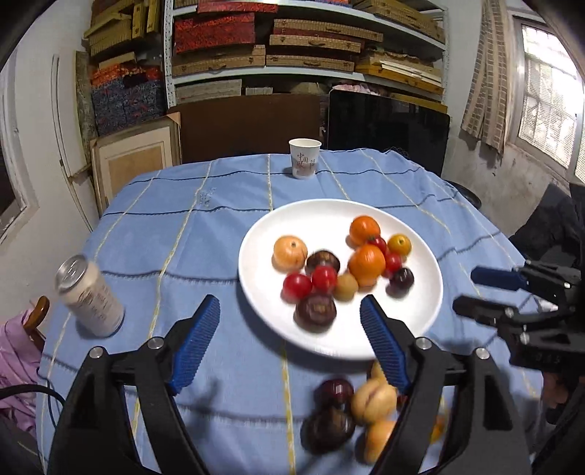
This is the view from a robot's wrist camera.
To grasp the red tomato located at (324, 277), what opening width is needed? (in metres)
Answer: 0.027 m
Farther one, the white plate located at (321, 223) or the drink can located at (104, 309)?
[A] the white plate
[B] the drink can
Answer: A
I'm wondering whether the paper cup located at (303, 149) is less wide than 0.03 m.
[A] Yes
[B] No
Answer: B
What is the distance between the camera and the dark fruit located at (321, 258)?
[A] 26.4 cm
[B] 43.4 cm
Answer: A
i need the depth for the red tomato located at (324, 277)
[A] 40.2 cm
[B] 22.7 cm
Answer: B
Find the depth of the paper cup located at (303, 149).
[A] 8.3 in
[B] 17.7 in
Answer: B
